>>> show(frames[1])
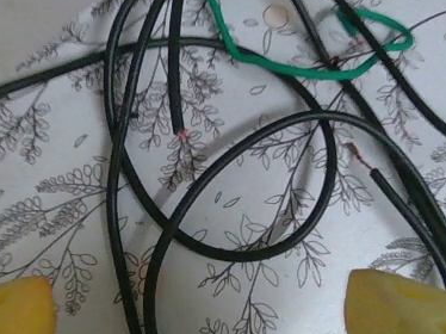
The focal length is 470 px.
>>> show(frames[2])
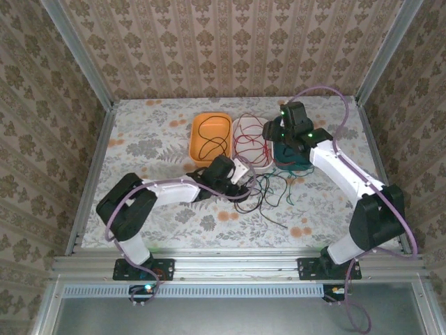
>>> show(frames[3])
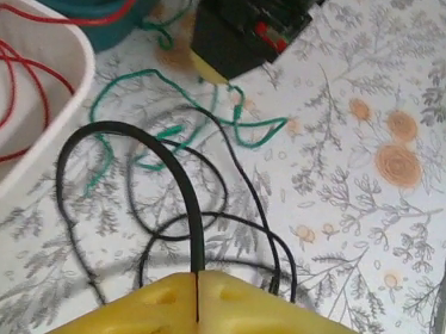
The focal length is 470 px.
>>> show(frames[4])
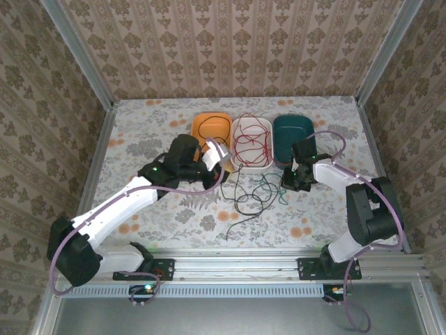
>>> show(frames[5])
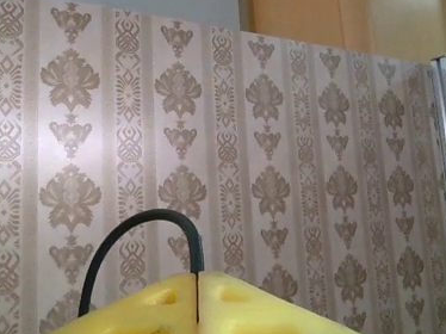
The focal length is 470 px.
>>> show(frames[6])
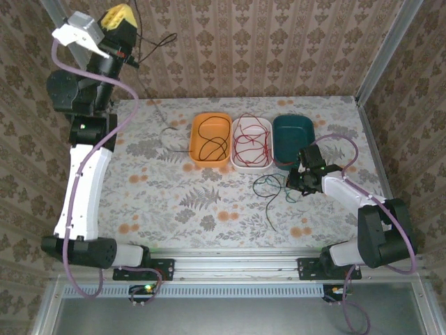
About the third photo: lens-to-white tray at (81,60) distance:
0.295 m
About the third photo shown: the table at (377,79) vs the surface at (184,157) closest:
The surface at (184,157)
